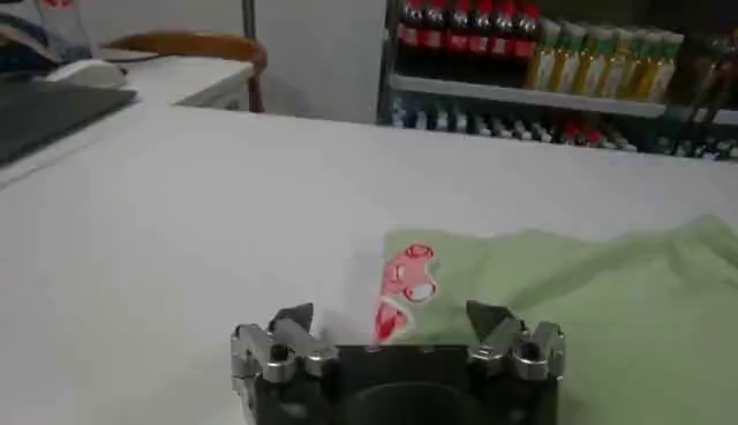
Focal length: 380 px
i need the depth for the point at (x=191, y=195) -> Roughly 36.0 cm.
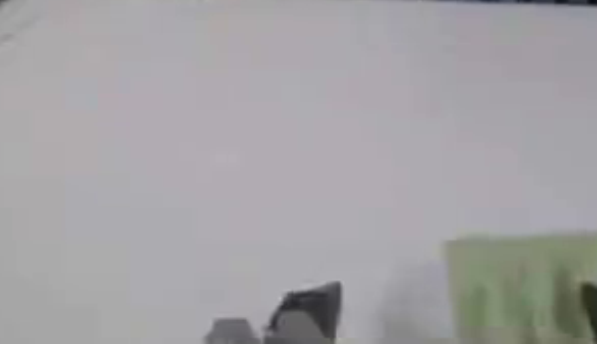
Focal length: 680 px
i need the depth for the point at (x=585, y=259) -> Roughly 27.8 cm.
